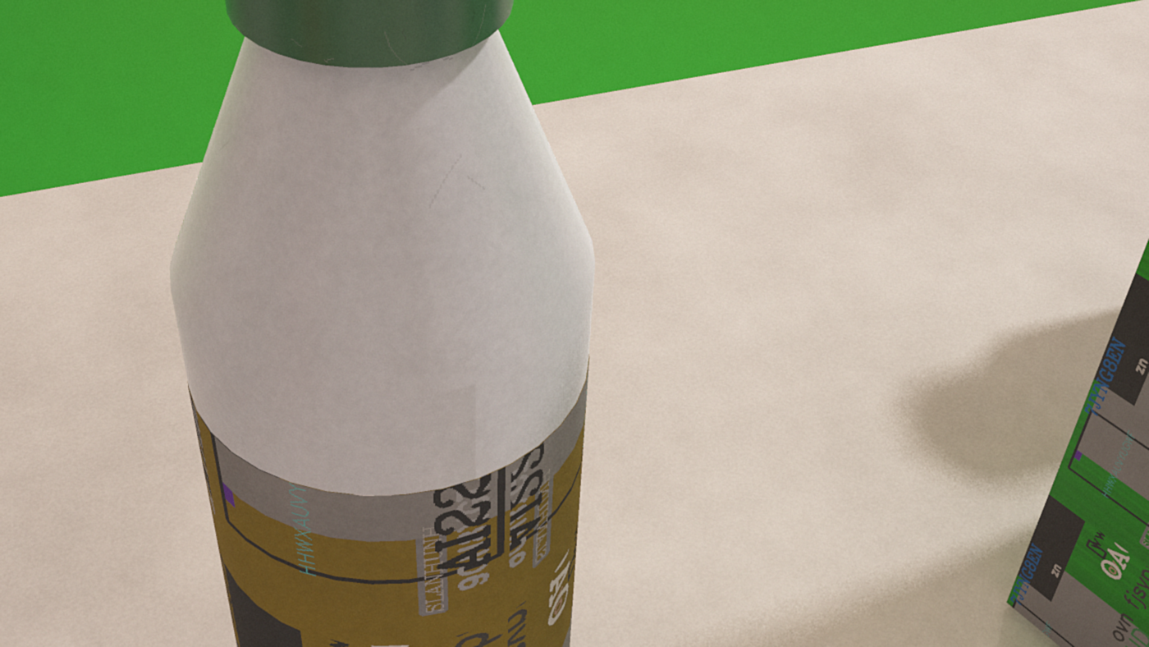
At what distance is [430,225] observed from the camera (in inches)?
5.61

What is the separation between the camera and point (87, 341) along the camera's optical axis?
31.2 cm

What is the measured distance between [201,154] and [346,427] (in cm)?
135.9

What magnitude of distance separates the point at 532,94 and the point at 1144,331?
1385 mm

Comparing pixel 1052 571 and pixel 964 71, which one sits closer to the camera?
pixel 1052 571

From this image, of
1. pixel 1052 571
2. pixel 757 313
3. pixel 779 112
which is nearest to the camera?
pixel 1052 571

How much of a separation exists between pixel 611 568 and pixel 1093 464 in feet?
0.30

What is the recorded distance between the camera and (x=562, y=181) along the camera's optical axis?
0.528ft

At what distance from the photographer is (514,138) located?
0.15 metres

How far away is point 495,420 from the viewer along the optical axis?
155mm

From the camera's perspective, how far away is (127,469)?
0.28 metres

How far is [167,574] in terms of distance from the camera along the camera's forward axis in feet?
0.86

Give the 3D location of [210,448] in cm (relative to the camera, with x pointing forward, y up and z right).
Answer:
(16.6, -1.5, -4.4)

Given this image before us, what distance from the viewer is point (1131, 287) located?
0.703 ft

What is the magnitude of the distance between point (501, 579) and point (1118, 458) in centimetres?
11.5

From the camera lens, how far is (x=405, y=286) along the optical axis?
0.14 m

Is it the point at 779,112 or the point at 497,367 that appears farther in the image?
the point at 779,112

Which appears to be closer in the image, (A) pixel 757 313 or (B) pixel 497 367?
(B) pixel 497 367

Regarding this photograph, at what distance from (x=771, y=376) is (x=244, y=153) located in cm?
18.9

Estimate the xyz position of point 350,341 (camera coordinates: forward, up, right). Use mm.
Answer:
(145, -2, -24)

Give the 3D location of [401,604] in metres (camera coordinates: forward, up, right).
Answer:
(0.170, -0.035, -0.021)

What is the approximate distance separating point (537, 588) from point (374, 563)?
2.7cm

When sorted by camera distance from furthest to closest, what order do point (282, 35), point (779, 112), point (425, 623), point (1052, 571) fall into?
point (779, 112) > point (1052, 571) > point (425, 623) > point (282, 35)
